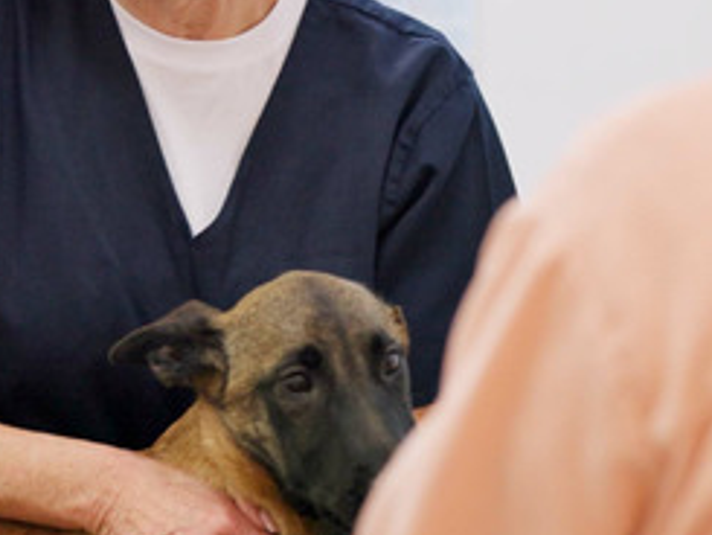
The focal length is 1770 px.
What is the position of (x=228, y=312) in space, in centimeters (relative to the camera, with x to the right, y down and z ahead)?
(-13, 5, 181)

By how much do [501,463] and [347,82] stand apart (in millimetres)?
1205

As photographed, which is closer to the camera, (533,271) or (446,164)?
(533,271)

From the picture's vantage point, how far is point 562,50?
331 centimetres

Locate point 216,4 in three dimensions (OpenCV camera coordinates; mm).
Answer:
(-148, -279, 1869)

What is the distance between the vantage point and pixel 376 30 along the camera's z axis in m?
1.93

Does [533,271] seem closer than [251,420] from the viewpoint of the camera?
Yes

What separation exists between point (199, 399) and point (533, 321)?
3.96ft

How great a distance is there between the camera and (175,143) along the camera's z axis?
1.85 m

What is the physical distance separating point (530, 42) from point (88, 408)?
1676 mm

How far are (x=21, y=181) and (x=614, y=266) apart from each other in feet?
3.95

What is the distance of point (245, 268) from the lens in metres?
1.84

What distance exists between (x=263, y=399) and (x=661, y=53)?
5.76 ft

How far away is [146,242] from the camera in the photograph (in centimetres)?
181

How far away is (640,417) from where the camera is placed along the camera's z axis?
26.5 inches

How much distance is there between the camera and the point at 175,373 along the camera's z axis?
1756 millimetres

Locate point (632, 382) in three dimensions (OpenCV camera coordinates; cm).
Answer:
(11, 4, 67)

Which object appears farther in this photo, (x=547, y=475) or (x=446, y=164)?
(x=446, y=164)

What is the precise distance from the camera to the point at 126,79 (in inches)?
72.5

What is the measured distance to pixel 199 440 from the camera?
6.06ft

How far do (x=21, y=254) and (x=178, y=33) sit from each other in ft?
0.97
